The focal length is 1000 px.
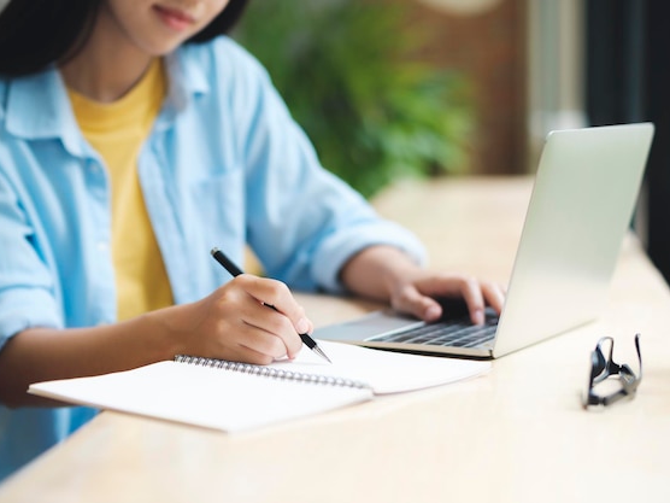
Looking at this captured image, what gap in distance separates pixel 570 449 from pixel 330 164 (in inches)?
162

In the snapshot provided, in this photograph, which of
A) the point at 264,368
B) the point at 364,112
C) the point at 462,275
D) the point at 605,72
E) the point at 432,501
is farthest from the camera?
the point at 364,112

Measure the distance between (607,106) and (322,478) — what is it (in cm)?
281

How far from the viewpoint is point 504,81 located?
18.1 feet

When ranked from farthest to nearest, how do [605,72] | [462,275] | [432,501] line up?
[605,72] > [462,275] > [432,501]

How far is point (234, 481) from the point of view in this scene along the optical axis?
651 mm

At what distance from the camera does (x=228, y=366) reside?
35.6 inches

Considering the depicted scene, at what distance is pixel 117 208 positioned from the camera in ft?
4.66

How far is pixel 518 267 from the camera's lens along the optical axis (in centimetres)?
93

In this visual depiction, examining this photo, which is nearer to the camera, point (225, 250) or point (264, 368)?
point (264, 368)

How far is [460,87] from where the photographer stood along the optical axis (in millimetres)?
5277

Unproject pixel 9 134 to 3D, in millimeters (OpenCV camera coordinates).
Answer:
(-417, -149, 1282)

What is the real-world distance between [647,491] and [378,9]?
4632 mm

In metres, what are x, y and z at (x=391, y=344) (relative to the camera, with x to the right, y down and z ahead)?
(0.06, 0.10, 1.03)

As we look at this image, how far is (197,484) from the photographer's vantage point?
2.12 feet

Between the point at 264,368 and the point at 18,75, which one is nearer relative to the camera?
the point at 264,368

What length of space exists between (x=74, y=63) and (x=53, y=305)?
0.44 metres

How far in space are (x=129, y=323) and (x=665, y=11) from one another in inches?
51.1

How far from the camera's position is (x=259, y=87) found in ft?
5.28

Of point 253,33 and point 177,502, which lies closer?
point 177,502

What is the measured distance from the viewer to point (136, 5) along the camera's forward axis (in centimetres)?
131

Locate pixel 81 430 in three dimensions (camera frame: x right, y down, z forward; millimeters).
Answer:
(-194, 136, 766)

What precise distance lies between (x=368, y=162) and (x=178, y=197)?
336 cm
